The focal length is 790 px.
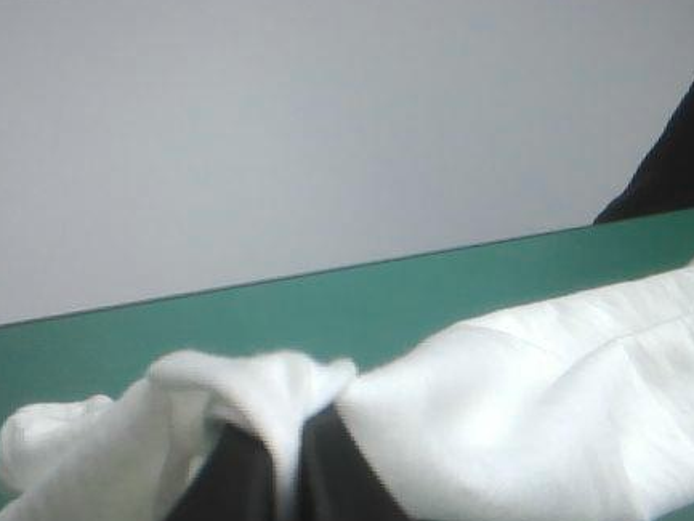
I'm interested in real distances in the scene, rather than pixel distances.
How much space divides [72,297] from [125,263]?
119mm

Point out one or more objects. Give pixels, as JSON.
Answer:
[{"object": "T-shirt", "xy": [547, 415]}]

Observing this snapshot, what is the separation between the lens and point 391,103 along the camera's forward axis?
1922mm

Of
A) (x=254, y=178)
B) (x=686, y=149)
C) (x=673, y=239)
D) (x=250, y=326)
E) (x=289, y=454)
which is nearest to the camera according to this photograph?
(x=289, y=454)

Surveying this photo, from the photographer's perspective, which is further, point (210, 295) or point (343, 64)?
point (343, 64)

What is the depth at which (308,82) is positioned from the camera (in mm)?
1901

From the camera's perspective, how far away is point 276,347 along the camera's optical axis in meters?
0.541

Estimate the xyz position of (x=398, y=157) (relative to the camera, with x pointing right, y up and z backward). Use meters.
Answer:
(0.115, 0.232, -1.796)

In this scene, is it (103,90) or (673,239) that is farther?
(103,90)

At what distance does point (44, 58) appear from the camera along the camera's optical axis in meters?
1.716

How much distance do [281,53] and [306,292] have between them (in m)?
1.474

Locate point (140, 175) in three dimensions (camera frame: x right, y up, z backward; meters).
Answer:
(-0.416, 0.171, -1.565)

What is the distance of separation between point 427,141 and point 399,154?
0.093 m

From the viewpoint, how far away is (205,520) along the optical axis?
0.082 m

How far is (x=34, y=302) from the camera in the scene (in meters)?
1.314

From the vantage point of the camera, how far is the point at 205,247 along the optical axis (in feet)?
4.872

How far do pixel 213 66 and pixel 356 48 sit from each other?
0.397 meters

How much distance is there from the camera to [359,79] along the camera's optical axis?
1.954 m
